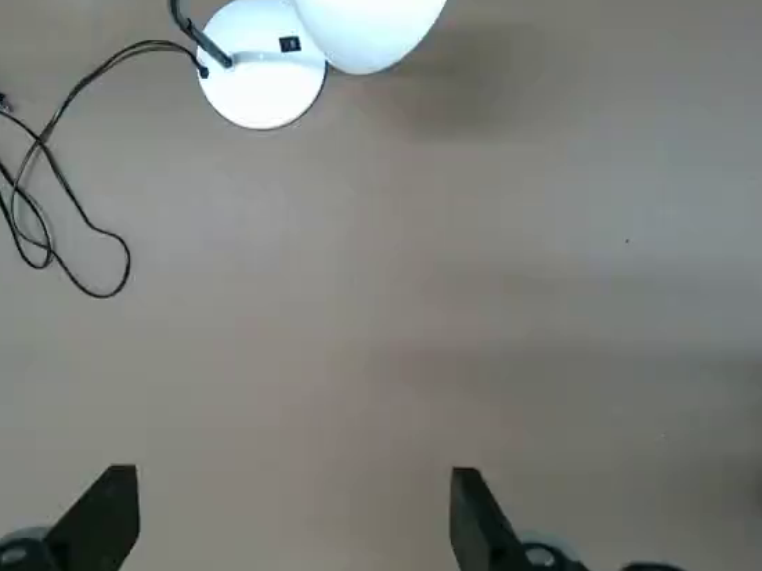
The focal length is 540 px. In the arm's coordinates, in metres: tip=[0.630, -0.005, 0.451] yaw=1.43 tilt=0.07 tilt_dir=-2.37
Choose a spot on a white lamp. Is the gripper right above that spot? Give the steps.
White lamp: at (356, 17)
Spot straight below the gripper: (348, 313)
Gap right in the picture ≈ 0.013 m
Gap up in the picture ≈ 0.198 m
Picture right, in the arm's axes = (cos(yaw), sin(yaw)) = (cos(1.43), sin(1.43)) = (0.140, 0.990)
Picture up, in the arm's axes = (-sin(yaw), cos(yaw)) = (-0.990, 0.140)
Move = gap right × picture right + gap up × picture up = 0.013 × (0.140, 0.990) + 0.198 × (-0.990, 0.140) = (-0.194, 0.041) m
New position = tip + move = (0.630, -0.005) + (-0.194, 0.041) = (0.436, 0.036) m
Length of the move = √((-0.194)² + 0.041²) = 0.198 m
Lined up (within 0.02 m)? 0.198 ≥ 0.02, so no
